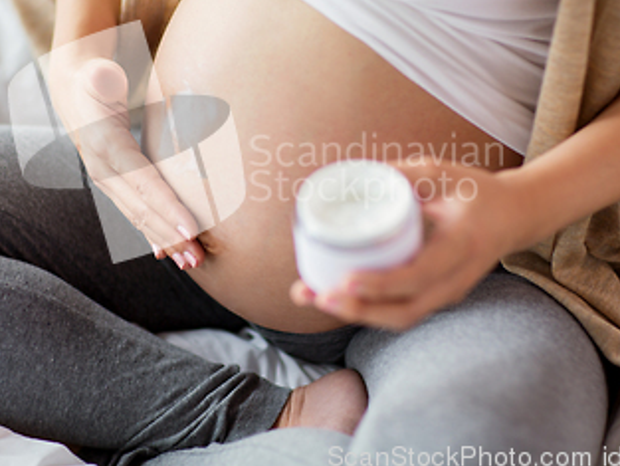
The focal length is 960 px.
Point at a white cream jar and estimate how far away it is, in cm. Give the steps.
Pixel: (353, 221)
Opposite edges: (298, 258), (411, 185)
Apparent size = sqrt((411 - 298)**2 + (258 - 185)**2) = 135 px
Physical size ~ 7.5 cm
Distance from the camera = focal length * physical size / apparent size = 960 * 7.5 / 135 = 53.3 cm
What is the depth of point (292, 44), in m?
0.74
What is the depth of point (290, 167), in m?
0.73
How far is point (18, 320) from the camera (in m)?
0.77
